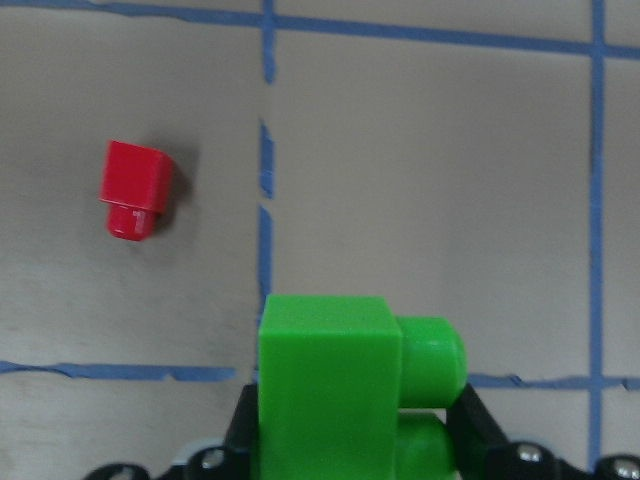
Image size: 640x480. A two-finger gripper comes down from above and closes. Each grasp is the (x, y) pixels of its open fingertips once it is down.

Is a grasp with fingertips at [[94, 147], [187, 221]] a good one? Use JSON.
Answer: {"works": true}

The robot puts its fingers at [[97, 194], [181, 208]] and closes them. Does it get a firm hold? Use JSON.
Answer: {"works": true}

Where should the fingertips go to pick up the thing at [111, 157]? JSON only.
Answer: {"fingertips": [[97, 189], [183, 203]]}

